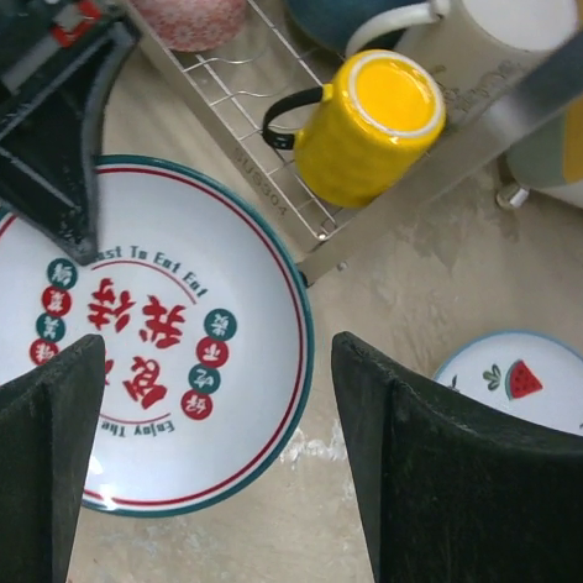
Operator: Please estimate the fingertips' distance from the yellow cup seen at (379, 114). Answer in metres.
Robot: approximately 0.24m
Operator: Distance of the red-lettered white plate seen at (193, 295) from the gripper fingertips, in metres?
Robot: approximately 0.12m
